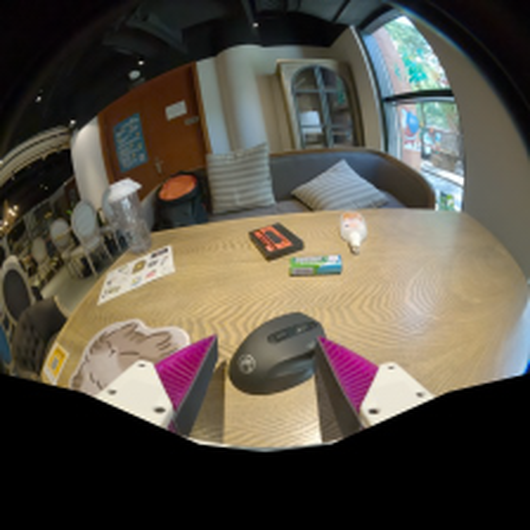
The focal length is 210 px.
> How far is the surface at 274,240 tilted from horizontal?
Roughly 0 degrees
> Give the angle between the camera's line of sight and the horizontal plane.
Roughly 33 degrees
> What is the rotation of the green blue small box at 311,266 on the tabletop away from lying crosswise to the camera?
Roughly 10 degrees
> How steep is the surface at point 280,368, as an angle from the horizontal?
Roughly 41 degrees
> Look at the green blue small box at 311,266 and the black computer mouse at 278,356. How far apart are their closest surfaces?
Roughly 113mm
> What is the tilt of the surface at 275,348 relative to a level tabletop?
Roughly 12 degrees
